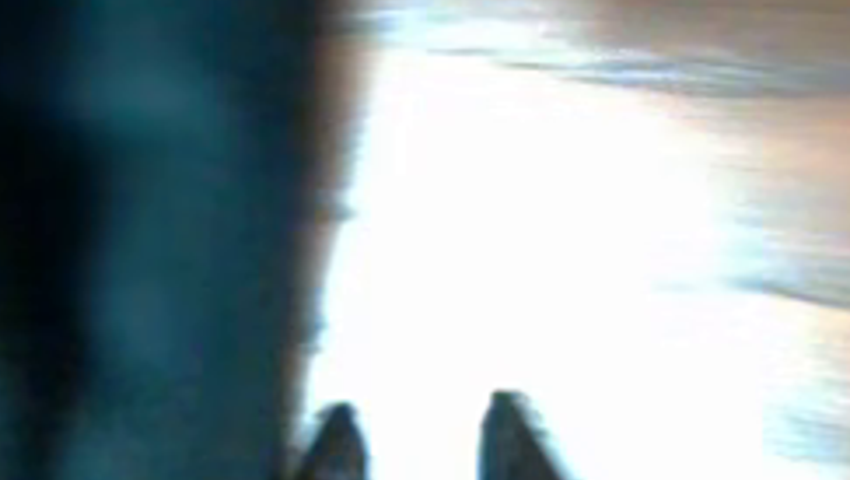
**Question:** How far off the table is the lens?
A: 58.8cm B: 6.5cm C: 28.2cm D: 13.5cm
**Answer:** D: 13.5cm

